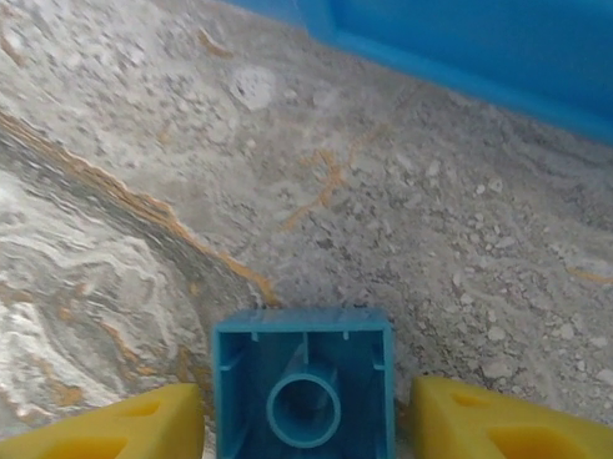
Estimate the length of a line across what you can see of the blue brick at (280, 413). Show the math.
Real size: about 3.1 cm
Opposite edges: (216, 415), (392, 411)
Size in pixels = sqrt((392 - 216)^2 + (415 - 411)^2) = 176 px
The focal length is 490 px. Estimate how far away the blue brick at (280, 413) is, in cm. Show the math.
Depth = focal length * real size / size in pixels = 490 * 3.1 / 176 = 8.6 cm
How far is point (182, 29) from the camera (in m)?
0.114
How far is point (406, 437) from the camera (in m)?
0.105
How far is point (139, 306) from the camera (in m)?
0.113
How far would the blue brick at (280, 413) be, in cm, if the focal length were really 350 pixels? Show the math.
Depth = focal length * real size / size in pixels = 350 * 3.1 / 176 = 6.2 cm
